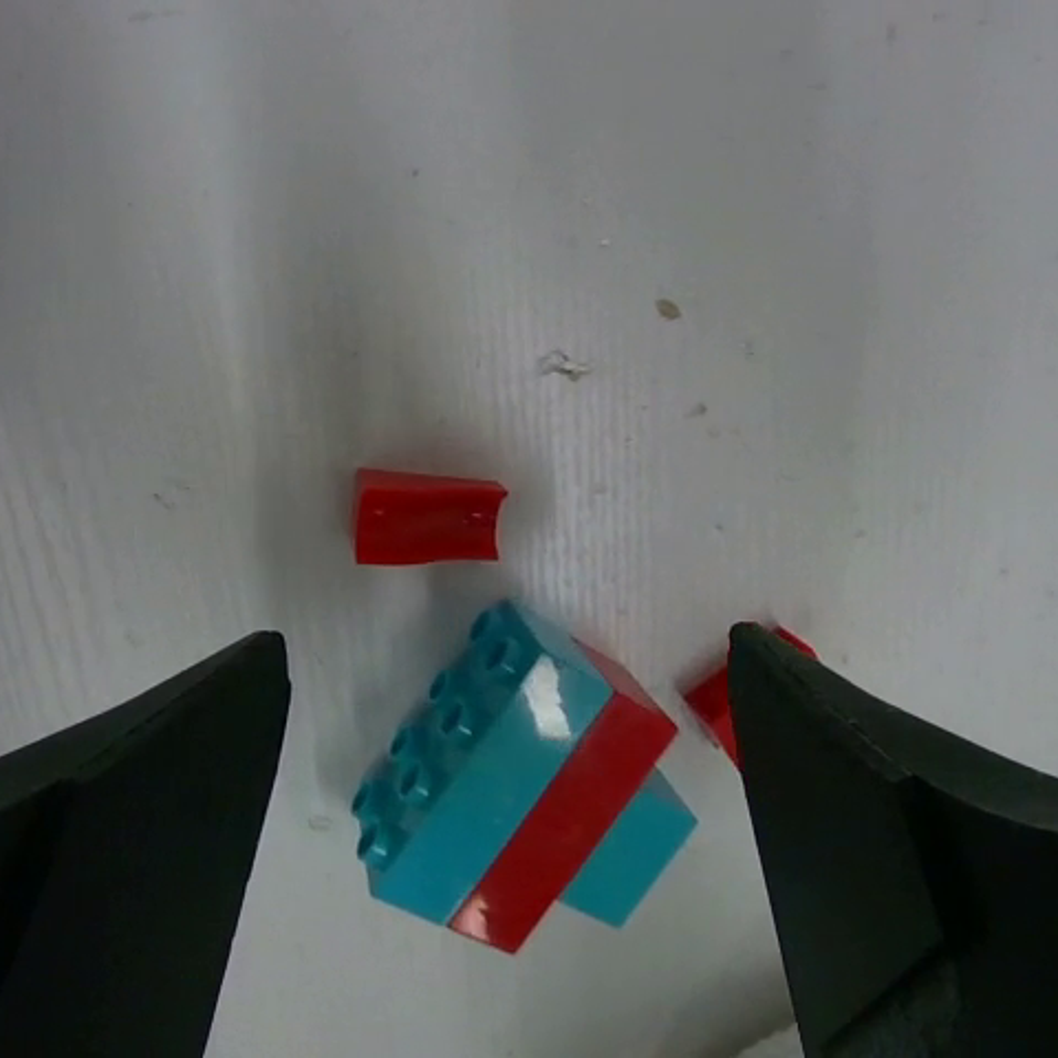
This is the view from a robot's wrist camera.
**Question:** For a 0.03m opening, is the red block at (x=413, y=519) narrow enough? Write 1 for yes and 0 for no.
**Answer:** 1

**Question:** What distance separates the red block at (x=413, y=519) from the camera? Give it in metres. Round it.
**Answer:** 0.18m

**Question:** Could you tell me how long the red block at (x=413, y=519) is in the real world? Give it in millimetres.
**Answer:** 31mm

